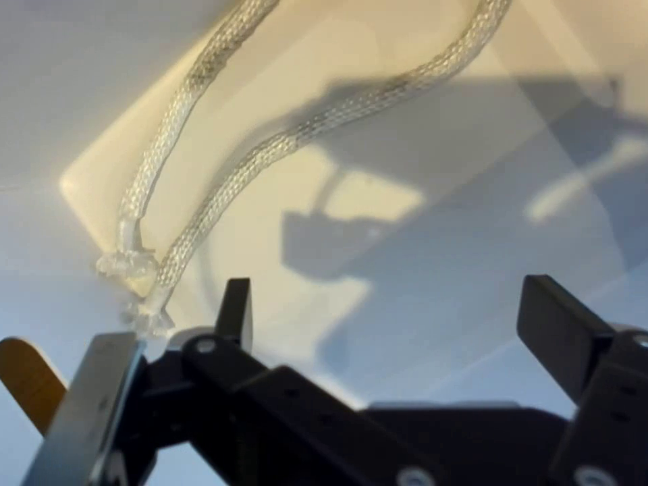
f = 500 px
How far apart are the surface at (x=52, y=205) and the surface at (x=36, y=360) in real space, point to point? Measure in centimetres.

About 11.3cm, straight-line.

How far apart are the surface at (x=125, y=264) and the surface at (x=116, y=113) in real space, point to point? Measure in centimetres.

About 10.0cm, straight-line.

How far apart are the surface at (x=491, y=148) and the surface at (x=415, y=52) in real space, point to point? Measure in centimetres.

About 7.0cm, straight-line.

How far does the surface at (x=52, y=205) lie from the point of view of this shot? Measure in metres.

Maybe 0.321m.

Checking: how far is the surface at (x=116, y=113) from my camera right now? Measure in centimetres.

The camera is 30.9cm from the surface at (x=116, y=113).

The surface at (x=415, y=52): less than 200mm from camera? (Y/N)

N

